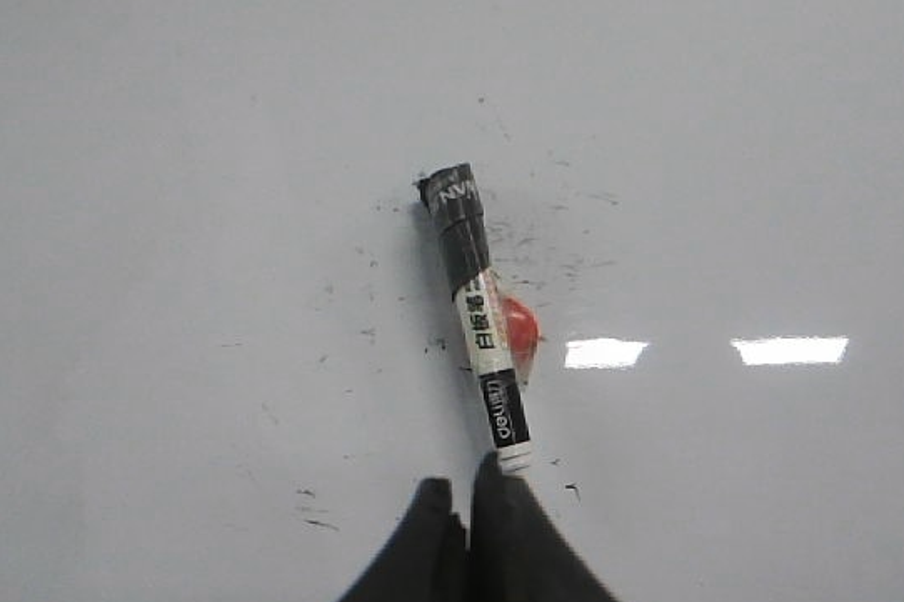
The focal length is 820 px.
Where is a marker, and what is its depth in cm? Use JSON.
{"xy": [447, 194], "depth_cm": 30.5}
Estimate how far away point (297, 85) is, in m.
0.340
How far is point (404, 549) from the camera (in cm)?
10.0
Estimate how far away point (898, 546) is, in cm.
31.5
